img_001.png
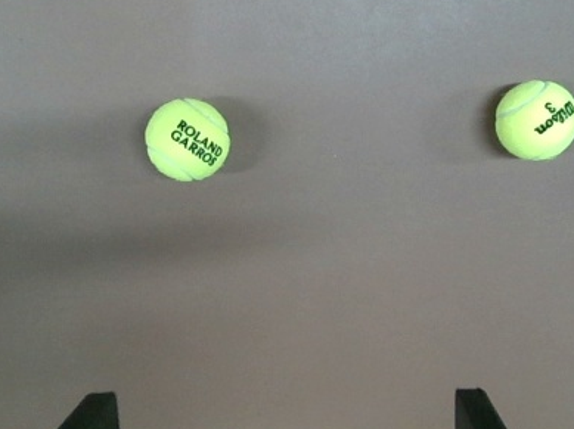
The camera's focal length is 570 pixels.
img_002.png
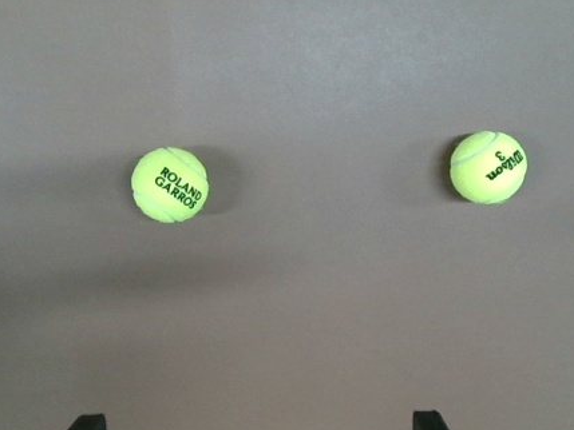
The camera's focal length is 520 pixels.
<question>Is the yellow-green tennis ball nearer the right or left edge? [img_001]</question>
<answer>left</answer>
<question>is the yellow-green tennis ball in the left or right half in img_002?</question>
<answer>right</answer>
